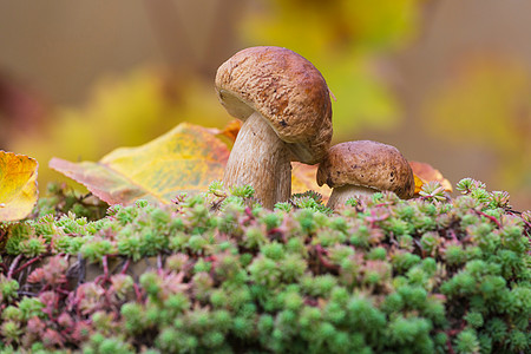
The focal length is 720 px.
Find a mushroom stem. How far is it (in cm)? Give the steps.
Location: (260, 162)
Opposite edges: (247, 118), (271, 208)
Apparent size = √((271 - 247)² + (208 - 118)²) = 93 px
True size ≈ 4.3 cm
Depth = focal length × true size / apparent size = 720 × 4.3 / 93 = 33.3 cm
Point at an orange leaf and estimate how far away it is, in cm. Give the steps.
Location: (153, 168)
Opposite edges: (52, 168), (227, 153)
Apparent size = √((227 - 52)² + (168 - 153)²) = 176 px
True size ≈ 9.5 cm
Depth = focal length × true size / apparent size = 720 × 9.5 / 176 = 38.9 cm
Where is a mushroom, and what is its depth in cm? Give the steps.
Location: (274, 118)
Opposite edges: (273, 47), (273, 205)
Apparent size = 205 - 47 = 158 px
True size ≈ 6.8 cm
Depth = focal length × true size / apparent size = 720 × 6.8 / 158 = 31.0 cm
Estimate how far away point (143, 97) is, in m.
0.52
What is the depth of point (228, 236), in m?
0.26
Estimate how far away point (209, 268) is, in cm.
24.6
